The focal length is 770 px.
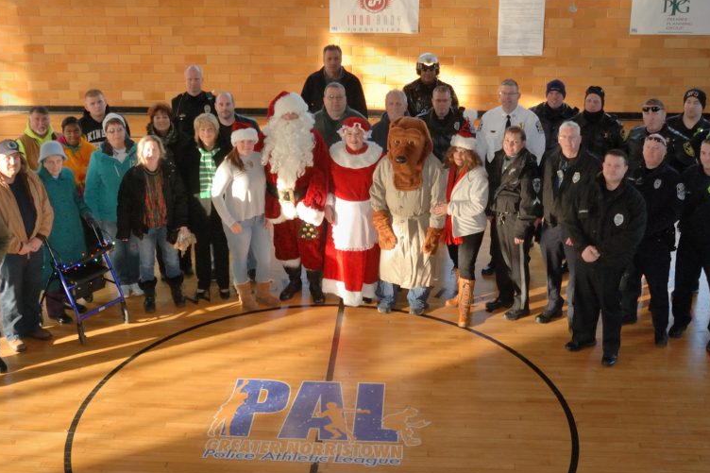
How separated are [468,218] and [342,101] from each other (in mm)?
1558

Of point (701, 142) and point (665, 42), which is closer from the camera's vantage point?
point (701, 142)

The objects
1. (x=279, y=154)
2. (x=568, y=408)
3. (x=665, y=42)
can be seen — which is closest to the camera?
(x=568, y=408)

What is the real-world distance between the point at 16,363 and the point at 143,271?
1268 mm

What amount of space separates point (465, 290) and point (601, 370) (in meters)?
1.21

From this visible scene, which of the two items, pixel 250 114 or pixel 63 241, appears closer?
pixel 63 241

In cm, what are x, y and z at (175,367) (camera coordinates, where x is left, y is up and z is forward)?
(133, -97, 572)

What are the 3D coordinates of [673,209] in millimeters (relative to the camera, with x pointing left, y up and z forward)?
(-2279, 198, 5596)

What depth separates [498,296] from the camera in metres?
6.78

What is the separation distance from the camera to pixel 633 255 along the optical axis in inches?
225

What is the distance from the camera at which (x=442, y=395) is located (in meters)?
5.36

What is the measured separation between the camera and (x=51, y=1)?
13324 millimetres

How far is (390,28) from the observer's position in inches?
520

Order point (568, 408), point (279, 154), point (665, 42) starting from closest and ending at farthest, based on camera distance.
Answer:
point (568, 408)
point (279, 154)
point (665, 42)

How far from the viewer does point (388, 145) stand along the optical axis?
235 inches

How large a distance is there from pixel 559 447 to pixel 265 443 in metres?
1.80

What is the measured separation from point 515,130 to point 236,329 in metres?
2.71

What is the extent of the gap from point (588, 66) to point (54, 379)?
1048cm

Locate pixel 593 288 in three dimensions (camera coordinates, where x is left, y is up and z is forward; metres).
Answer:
(-1.72, -0.37, 5.66)

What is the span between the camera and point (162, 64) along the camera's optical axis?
44.5 feet

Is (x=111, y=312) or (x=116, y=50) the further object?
(x=116, y=50)

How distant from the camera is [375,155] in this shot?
616cm

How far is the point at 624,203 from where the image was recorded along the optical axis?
17.5ft
